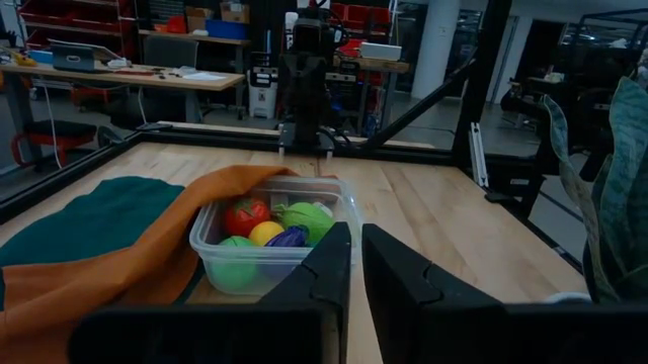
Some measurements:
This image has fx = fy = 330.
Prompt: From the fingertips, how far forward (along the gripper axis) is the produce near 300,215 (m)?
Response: 0.258

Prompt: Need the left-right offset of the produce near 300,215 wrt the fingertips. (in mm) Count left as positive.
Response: +42

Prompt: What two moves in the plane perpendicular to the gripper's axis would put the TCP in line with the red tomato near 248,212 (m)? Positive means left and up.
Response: +0.102, -0.106

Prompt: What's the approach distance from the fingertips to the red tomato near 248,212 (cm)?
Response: 25.2

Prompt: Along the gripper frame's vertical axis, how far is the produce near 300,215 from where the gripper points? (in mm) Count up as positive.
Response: -112

